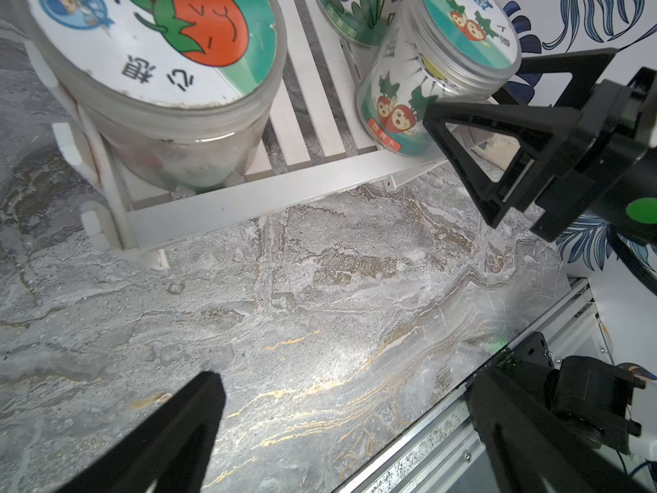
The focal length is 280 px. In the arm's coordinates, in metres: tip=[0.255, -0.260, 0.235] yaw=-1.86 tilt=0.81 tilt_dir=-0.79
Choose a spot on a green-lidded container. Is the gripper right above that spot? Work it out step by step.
Green-lidded container: pixel (449, 54)
Spot straight below the gripper: (255, 327)
Error right in the picture ≈ 0.068 m
Error up in the picture ≈ 0.159 m
Picture right, in the arm's axes = (cos(yaw), sin(yaw)) = (cos(-1.86), sin(-1.86)) = (-0.285, -0.958)
Picture up, in the arm's axes = (-sin(yaw), cos(yaw)) = (0.958, -0.285)
Move = error right × picture right + error up × picture up = 0.068 × (-0.285, -0.958) + 0.159 × (0.958, -0.285) = (0.133, -0.110) m
New position = tip + move = (0.255, -0.260) + (0.133, -0.110) = (0.388, -0.370) m
Length of the move = √(0.133² + (-0.110)²) = 0.173 m
Lined up (within 0.02 m)? 0.173 ≥ 0.02, so no
